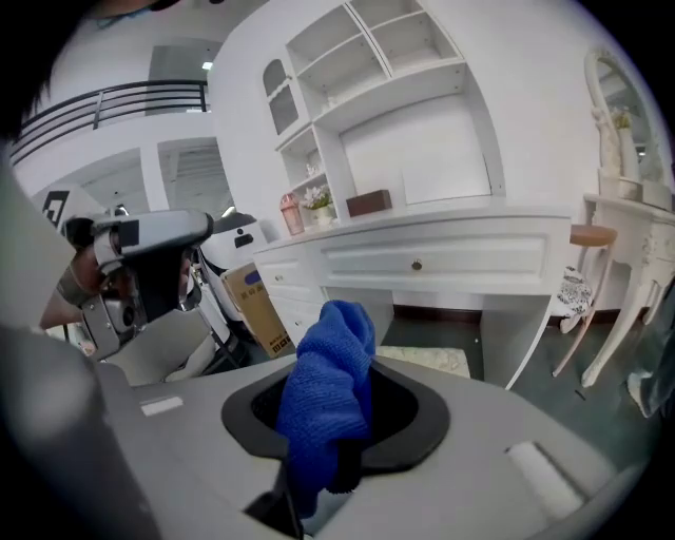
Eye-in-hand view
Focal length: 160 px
Is the seat near column 426, row 361 in front of the cloth near column 328, row 392, as seen from the camera? Answer yes or no.
no
Out of pixel column 440, row 275 and pixel column 432, row 196, which is closer in?
pixel column 440, row 275
Could you estimate how far pixel column 245, row 196 is from the camera? Give it in millimeters.
1558 mm
What's the extra depth of pixel column 239, row 242 beyond pixel column 323, row 360? Give it in millimeters.
1094 mm
camera to pixel column 301, row 332 distance pls
Give it in millimeters.
749 mm
does pixel column 360, row 143 sit further than 600 mm away from the lens
Answer yes or no.
yes
